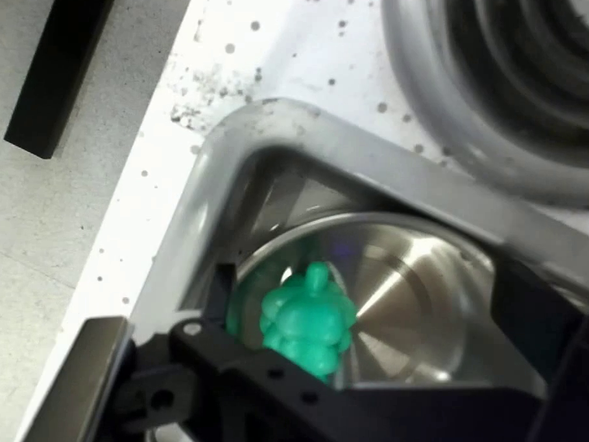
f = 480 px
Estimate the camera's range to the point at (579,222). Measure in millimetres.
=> 164 millimetres.
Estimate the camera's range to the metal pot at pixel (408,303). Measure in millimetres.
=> 180 millimetres.
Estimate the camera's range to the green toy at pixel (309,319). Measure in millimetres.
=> 158 millimetres.
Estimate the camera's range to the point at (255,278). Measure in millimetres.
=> 174 millimetres.
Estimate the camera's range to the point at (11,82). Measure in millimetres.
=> 872 millimetres.
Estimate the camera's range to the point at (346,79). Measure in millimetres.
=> 165 millimetres.
